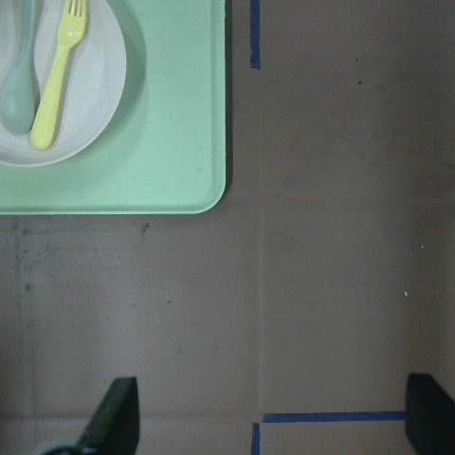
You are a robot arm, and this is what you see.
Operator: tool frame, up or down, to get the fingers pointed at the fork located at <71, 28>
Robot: Go up.
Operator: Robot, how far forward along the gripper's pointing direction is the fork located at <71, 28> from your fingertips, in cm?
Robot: Around 29.9 centimeters forward.
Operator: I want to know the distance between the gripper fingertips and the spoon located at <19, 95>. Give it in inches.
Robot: It's 16.1 inches.
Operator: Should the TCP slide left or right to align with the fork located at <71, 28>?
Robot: Hmm, left.
